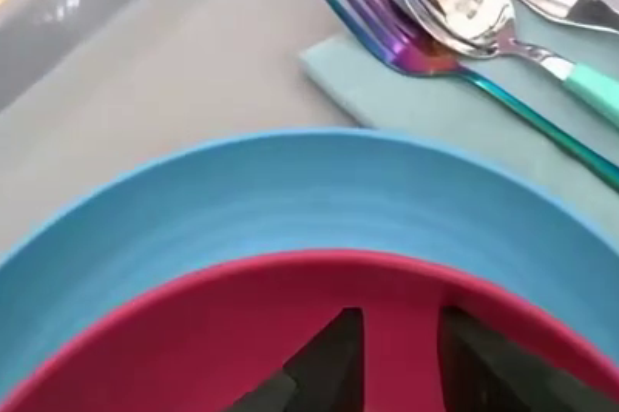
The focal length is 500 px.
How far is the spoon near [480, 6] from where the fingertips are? 16.5 centimeters
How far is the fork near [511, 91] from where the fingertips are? 13.8 centimeters
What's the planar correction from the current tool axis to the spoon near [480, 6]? right: 4.1 centimeters and up: 7.8 centimeters
